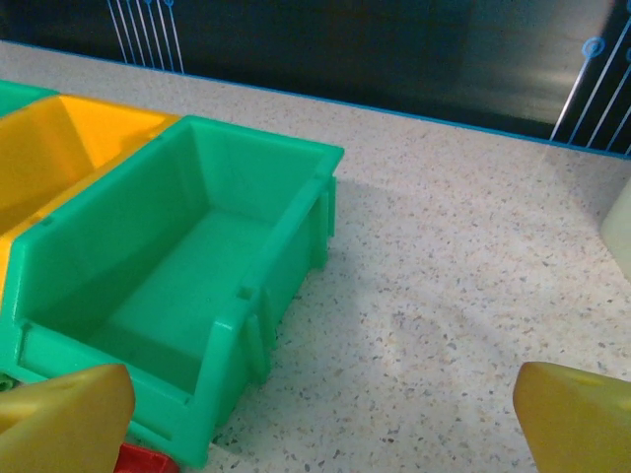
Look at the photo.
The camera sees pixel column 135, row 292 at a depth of 25 centimetres.
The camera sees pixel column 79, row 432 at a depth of 7 centimetres.
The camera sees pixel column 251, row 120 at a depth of 44 centimetres.
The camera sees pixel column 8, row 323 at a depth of 18 centimetres.
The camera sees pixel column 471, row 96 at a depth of 44 centimetres.
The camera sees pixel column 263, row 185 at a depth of 28 centimetres.
